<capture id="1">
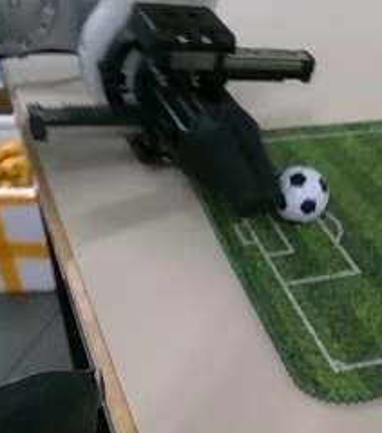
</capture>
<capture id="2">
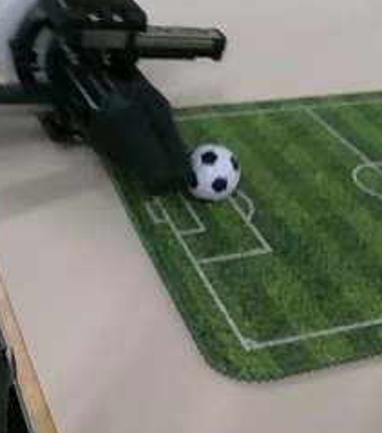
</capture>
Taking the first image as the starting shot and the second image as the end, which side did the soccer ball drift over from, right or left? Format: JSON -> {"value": "right"}
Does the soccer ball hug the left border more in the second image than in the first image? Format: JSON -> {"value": "yes"}
